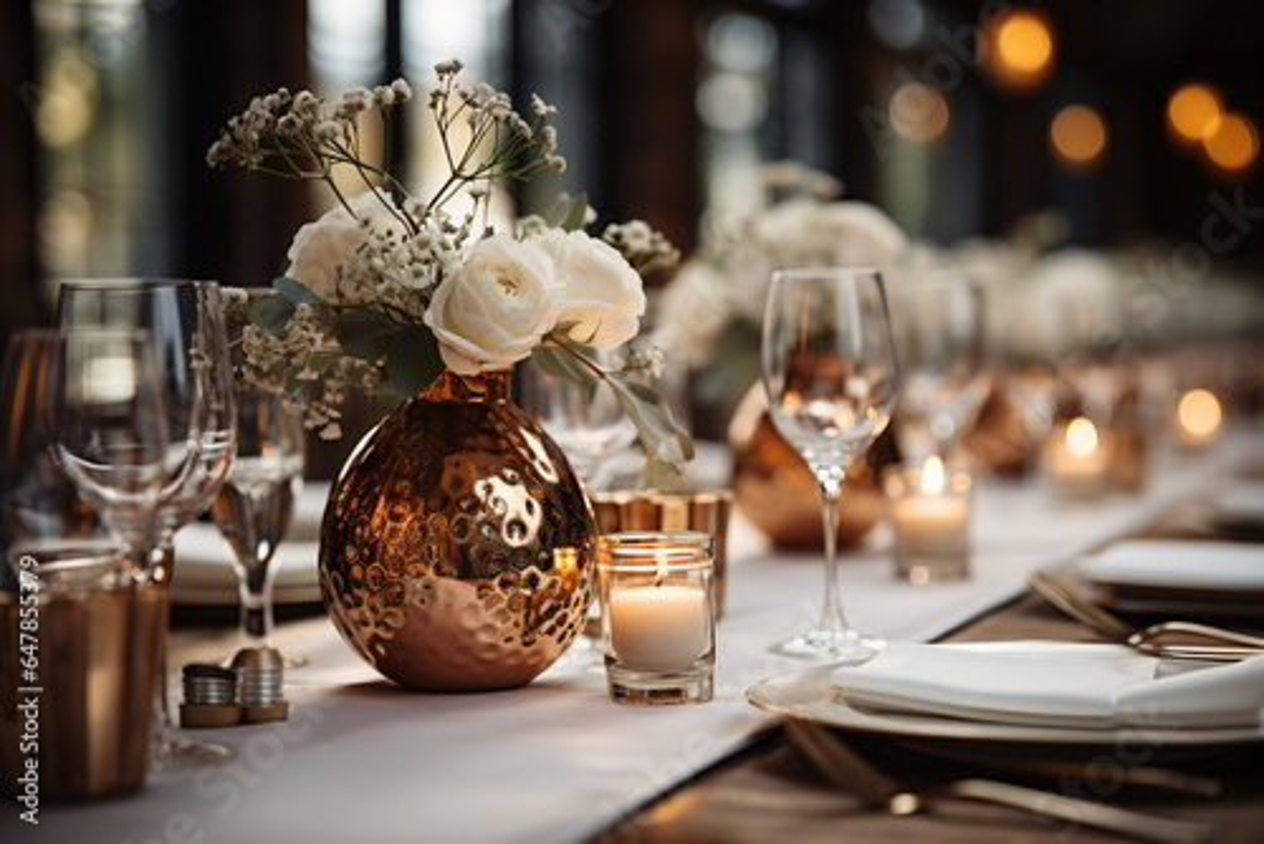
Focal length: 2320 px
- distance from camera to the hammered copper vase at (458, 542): 108.0cm
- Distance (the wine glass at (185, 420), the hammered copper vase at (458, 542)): 15.7cm
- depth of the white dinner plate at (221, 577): 129.0cm
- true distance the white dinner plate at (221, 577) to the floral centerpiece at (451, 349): 28.6cm
